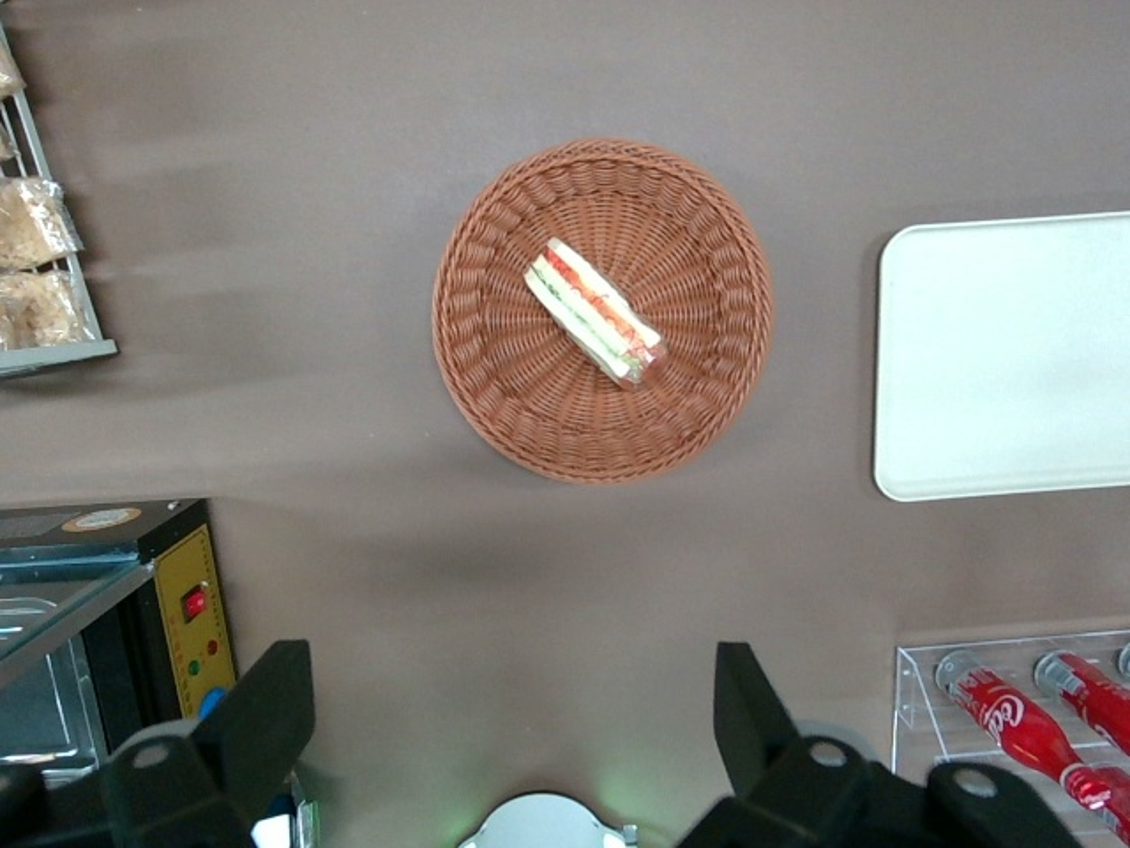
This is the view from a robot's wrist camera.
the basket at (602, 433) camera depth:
64.6 centimeters
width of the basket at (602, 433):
28.8 centimeters
